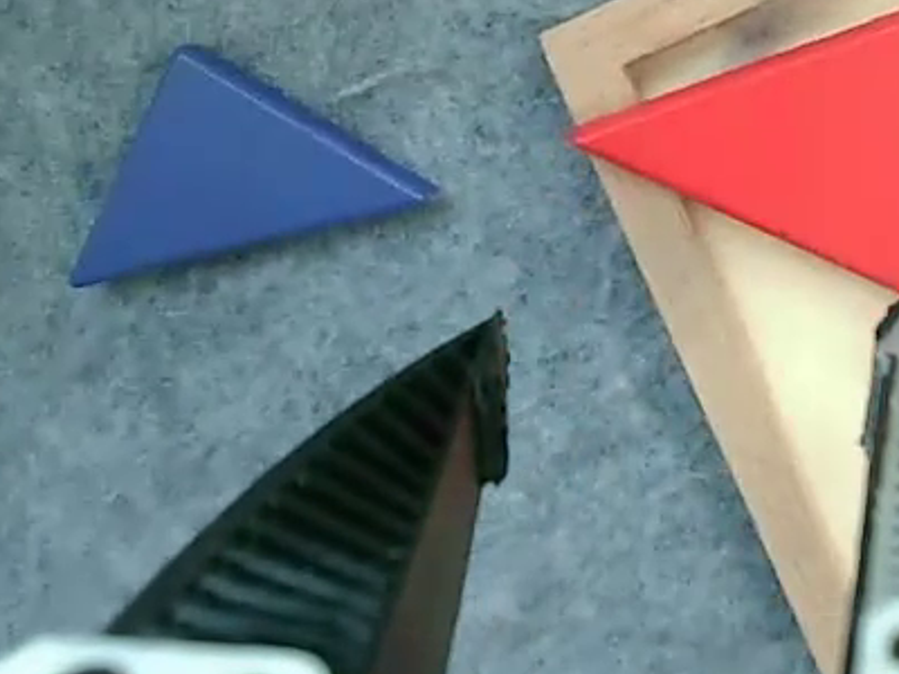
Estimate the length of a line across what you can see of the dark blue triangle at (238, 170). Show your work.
Actual span ≈ 3.2 cm
Edge pixels: (208, 49), (256, 243)
Span in the image = √((256 - 208)² + (243 - 49)²) = 200 px
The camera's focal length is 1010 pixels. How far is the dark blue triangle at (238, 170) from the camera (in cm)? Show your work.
Depth = focal length · actual span / span in the image = 1010 · 3.2 / 200 = 16.2 cm
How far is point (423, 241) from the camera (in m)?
0.171
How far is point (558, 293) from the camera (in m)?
0.169
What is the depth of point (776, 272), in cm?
16.2
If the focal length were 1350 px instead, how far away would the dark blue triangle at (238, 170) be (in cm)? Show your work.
Depth = focal length · actual span / span in the image = 1350 · 3.2 / 200 = 21.6 cm
